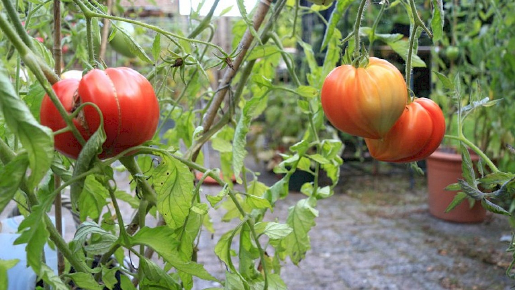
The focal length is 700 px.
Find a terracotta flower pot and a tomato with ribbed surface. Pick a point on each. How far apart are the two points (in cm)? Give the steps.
Terracotta flower pot: pixel (442, 197), depth ≈ 264.4 cm
Tomato with ribbed surface: pixel (113, 105), depth ≈ 60.5 cm
Gap across the image ≈ 85.7 cm
Depth gap = 264.4 - 60.5 = 203.9 cm
Distance = √(gap across the image² + depth gap²) = √(85.7² + 203.9²) = 221.2 cm
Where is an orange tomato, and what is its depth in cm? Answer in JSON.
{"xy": [364, 97], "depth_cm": 68.4}
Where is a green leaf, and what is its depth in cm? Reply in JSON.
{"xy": [168, 249], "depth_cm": 70.8}
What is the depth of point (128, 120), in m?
0.611
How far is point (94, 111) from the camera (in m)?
0.598
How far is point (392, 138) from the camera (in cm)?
73.0
